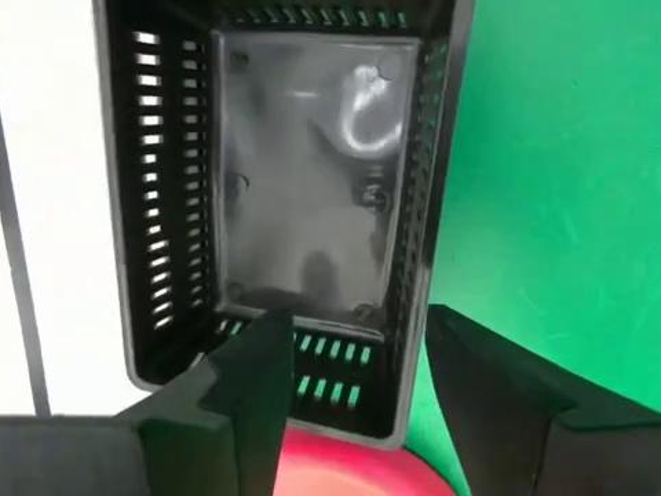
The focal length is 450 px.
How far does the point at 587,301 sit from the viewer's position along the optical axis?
7.24 inches

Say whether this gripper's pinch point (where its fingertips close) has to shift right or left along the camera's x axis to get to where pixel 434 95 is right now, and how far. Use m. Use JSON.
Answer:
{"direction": "right", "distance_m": 0.026}

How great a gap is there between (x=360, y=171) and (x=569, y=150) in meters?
0.08

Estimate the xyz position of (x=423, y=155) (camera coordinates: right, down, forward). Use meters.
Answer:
(0.032, -0.032, 0.153)

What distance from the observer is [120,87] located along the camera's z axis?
5.71 inches

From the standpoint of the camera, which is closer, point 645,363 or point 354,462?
point 645,363

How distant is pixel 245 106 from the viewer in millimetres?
189

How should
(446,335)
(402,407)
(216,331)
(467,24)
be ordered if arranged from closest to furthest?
(446,335), (467,24), (402,407), (216,331)

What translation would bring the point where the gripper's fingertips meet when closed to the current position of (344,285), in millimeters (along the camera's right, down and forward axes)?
(-1, -3, 94)

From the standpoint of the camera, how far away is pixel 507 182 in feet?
0.58

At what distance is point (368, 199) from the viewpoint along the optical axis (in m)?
0.19

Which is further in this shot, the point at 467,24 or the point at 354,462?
the point at 354,462

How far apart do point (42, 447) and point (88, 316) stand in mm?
255

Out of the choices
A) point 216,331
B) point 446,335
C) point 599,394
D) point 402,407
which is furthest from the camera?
point 216,331

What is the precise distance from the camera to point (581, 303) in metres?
0.18

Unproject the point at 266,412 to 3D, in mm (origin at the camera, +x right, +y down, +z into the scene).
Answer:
(-11, 28, 75)

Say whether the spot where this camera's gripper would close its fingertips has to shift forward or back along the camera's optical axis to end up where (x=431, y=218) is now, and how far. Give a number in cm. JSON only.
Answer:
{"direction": "forward", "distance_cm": 2.7}

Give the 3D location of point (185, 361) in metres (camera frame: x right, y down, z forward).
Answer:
(-0.062, 0.049, 0.189)

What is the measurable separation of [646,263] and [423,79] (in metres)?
0.11

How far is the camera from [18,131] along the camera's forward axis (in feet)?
0.76

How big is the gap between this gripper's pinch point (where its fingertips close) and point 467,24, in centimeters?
8.4

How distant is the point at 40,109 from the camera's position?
0.733 ft

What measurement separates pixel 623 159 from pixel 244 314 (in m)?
0.17

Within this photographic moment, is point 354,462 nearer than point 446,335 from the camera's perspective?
No

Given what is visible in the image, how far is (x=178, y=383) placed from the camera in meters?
0.07

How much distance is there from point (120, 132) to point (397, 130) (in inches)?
4.01

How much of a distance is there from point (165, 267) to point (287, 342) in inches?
4.29
